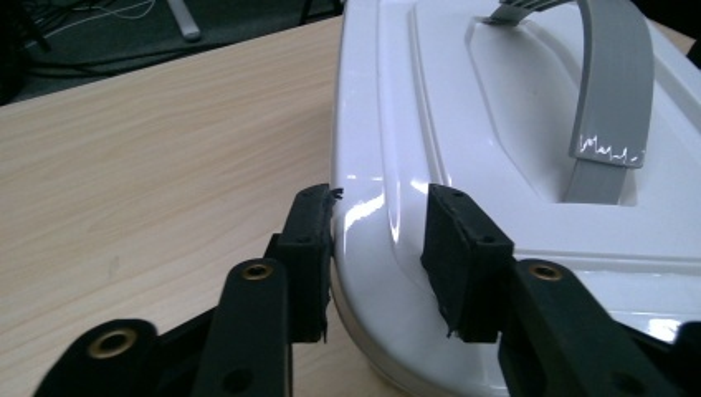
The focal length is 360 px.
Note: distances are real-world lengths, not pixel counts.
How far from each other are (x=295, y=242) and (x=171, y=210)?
0.222m

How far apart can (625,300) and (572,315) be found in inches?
3.32

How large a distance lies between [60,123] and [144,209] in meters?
0.138

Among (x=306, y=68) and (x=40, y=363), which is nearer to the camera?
(x=40, y=363)

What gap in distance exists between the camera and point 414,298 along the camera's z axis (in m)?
0.103

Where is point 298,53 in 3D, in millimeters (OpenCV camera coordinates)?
(-56, -161, 399)

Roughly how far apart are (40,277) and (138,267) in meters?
0.060

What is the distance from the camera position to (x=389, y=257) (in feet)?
0.376

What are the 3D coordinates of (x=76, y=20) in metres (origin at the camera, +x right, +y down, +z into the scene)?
(-1.226, -0.799, 1.600)

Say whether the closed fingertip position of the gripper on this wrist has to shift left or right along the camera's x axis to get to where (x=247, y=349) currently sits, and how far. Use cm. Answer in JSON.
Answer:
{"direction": "left", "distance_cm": 2.6}

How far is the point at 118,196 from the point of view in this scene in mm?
271

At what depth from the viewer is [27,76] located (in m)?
1.364

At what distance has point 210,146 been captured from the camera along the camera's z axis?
30.6 centimetres

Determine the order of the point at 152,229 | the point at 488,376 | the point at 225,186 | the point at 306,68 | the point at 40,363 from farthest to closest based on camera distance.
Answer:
1. the point at 306,68
2. the point at 225,186
3. the point at 152,229
4. the point at 40,363
5. the point at 488,376

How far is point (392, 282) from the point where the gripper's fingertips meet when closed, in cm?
1.9

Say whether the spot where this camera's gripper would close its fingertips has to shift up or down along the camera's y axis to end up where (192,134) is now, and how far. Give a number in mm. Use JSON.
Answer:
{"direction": "up", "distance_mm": 62}

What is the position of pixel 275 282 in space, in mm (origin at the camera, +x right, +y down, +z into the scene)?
(-14, 16, 69)

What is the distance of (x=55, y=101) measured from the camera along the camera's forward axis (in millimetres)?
331

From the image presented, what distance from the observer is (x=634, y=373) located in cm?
4.9

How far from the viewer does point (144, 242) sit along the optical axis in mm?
248

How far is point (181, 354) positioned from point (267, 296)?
1.9cm

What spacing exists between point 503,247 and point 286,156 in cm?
24.7

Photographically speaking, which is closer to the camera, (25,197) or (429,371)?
(429,371)

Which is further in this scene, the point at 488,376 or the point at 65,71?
the point at 65,71

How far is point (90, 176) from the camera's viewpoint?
28.1 centimetres

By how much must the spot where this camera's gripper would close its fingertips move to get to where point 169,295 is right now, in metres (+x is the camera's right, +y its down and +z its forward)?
(-0.125, 0.056, 0.115)

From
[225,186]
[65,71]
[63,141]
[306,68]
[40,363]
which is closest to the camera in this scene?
[40,363]
